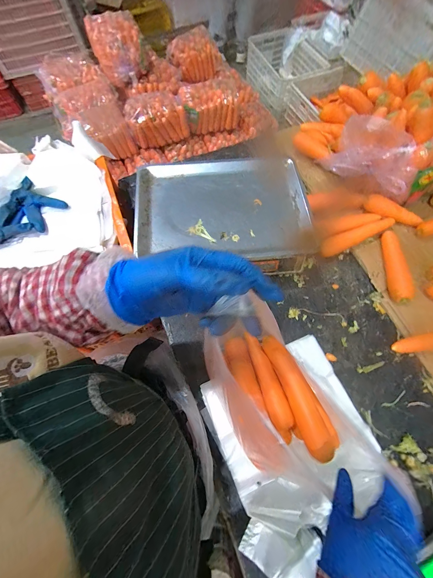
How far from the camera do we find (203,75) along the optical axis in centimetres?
140.1

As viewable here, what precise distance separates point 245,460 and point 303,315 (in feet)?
0.900

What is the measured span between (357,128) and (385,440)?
563mm

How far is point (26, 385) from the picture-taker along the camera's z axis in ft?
0.561

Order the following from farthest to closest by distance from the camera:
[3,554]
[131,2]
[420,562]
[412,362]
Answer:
[131,2] > [412,362] > [420,562] > [3,554]

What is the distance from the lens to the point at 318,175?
0.583 metres

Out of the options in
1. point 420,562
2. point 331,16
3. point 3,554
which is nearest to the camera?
point 3,554

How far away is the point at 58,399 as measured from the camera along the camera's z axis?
0.595ft

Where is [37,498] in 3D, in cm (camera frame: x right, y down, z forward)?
(-10.4, 12.1, 13.6)

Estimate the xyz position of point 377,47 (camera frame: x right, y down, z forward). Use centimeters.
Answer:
(82.8, -124.0, 120.9)

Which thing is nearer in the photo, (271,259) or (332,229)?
(271,259)

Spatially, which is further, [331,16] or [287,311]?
[331,16]

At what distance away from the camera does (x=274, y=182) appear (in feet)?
1.591

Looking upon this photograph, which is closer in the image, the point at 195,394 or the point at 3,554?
the point at 3,554

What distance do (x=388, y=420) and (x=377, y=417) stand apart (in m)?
0.019

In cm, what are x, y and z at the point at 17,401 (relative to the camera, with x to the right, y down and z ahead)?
(-13.6, 7.7, 16.1)

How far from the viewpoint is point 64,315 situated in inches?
8.29

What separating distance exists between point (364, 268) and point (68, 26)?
2.196 meters

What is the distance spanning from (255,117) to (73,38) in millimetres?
1283

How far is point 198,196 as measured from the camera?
18.88 inches

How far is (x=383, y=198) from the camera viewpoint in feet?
1.667

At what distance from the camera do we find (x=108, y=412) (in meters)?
0.204

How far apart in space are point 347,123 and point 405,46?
123.9 centimetres
